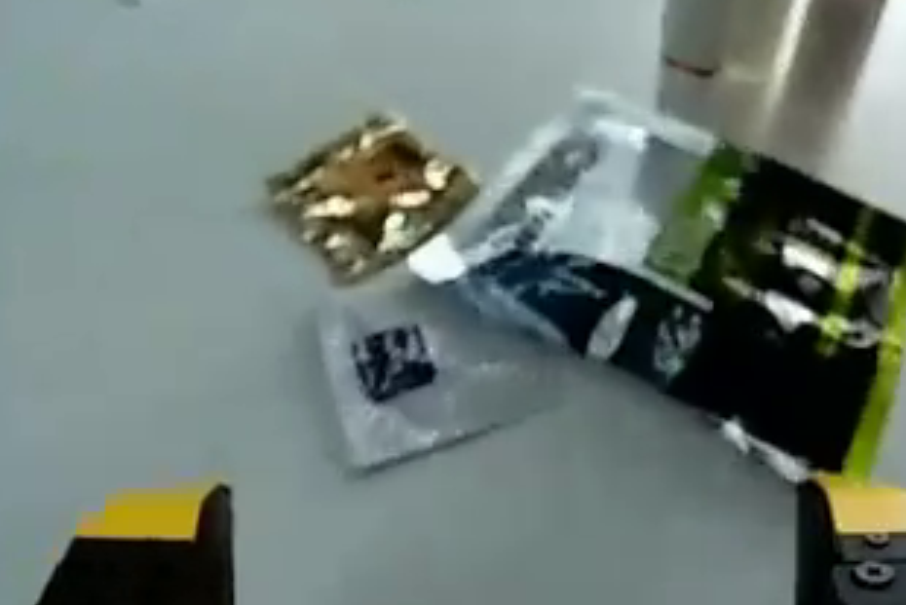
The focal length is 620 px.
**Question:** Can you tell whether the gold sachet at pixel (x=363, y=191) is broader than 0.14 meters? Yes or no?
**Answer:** no

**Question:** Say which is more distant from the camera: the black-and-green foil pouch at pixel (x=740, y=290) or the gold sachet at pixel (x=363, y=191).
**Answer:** the gold sachet

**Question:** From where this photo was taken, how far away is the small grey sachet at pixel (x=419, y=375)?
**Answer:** 0.181 meters

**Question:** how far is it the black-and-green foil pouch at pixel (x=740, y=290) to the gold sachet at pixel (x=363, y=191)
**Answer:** 0.138 meters

